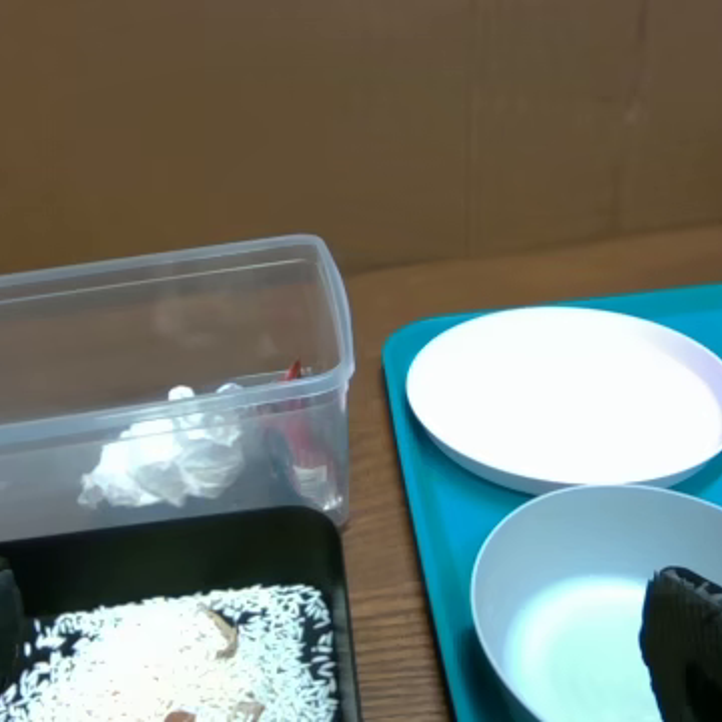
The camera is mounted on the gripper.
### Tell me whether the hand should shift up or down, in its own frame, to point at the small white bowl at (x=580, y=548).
It's down.

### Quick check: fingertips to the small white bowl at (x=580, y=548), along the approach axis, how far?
13.9 cm along the approach axis.

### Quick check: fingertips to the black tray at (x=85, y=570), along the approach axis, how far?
14.7 cm along the approach axis.

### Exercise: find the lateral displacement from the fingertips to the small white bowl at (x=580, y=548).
Should be 10.3 cm right.

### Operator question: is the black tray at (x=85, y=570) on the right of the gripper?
nope

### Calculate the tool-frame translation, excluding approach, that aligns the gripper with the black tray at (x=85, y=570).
Move 11.0 cm left and 13.7 cm down.

